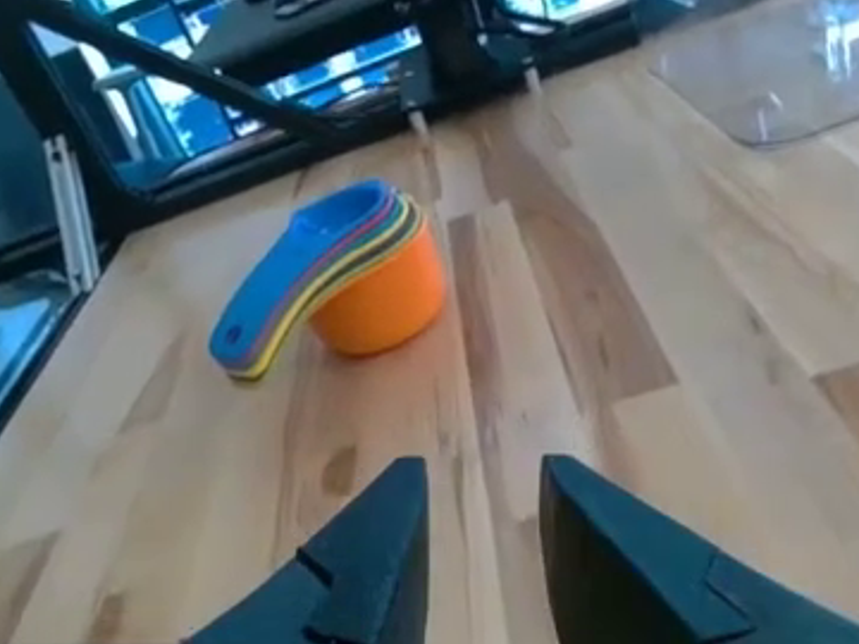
> Depth estimate for the orange bowl, please.
A: 0.402 m B: 0.255 m
A
> How long is it, the orange bowl?
A: 0.035 m B: 0.016 m C: 0.162 m D: 0.075 m
D
